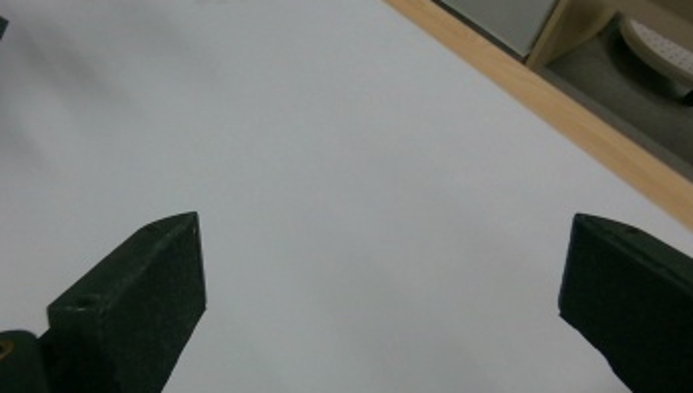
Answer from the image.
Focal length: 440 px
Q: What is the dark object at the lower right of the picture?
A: A gripper finger
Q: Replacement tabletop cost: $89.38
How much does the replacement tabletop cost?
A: The replacement tabletop costs $89.38.
Q: Which one is less deep in the scene, the sheet @ (x=321, y=166) or pixel (x=240, y=43)?
A: The sheet @ (x=321, y=166)
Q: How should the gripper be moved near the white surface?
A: Lower it slowly and stop before the fingers press into or scrape the surface.
Q: Measure pixel (x=270, y=359) to the sheet @ (x=321, y=166), straight line. Report lengths in centimeters. A rough figure will do.
A: 15 cm
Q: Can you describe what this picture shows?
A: Two dark gripper fingers are held open above a plain white surface with a light wooden edge, and part of a grey floor shows beyond it.
Q: Based on this photo, what's the distance between pixel (x=85, y=192) and pixel (x=677, y=238)? Report lengths in centimeters. A rough figure will do.
A: 44 cm
Q: What is the distance between the camera and pixel (x=190, y=13)? Report lengths in centimeters. A rough figure will do.
A: 43 cm
